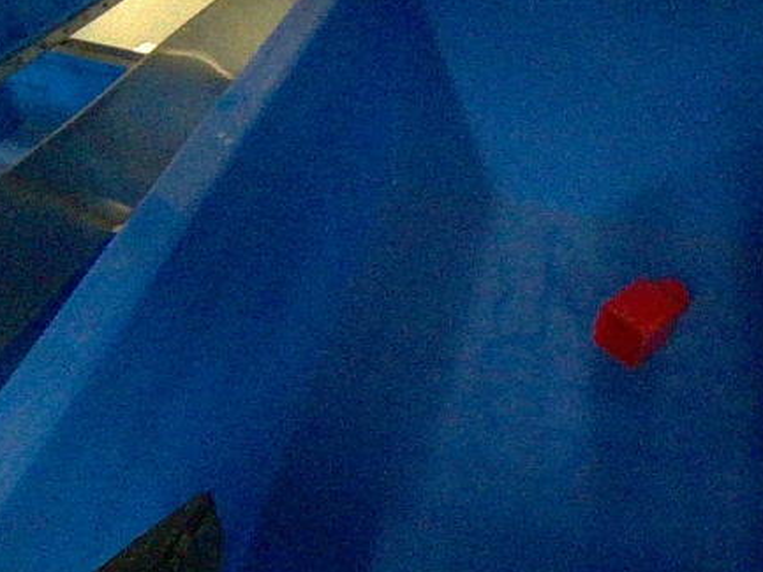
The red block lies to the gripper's right.
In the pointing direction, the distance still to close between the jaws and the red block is 28.5 centimetres.
